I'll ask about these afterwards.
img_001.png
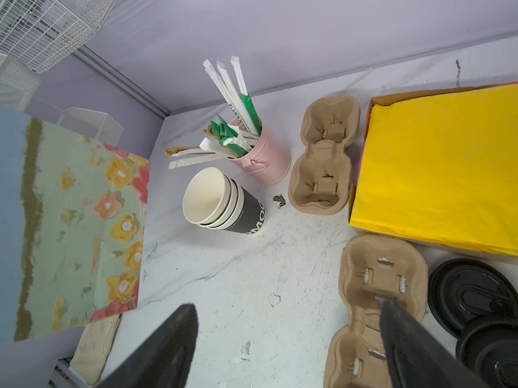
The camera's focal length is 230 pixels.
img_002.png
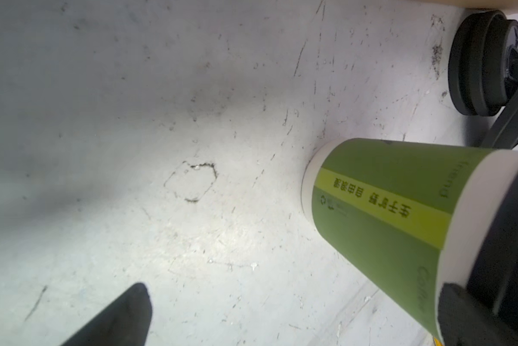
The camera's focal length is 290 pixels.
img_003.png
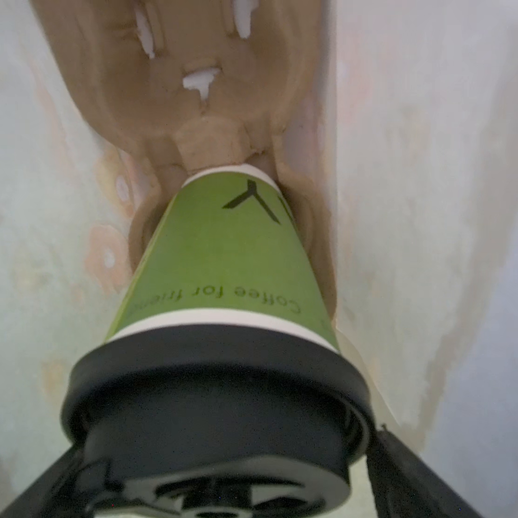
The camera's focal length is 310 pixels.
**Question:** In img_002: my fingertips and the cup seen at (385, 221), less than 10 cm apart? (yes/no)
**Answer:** Yes

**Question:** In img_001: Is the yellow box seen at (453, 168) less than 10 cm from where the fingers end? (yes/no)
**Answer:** No

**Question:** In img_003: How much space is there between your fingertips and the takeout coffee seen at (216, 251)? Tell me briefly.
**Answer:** approx 5.6 cm

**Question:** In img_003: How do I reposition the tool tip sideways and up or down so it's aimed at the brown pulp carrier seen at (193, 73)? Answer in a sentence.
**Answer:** That's 1.8 cm left and 10.0 cm up.

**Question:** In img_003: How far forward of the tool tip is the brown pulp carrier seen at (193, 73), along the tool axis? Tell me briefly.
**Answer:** About 12.7 cm, forward only.

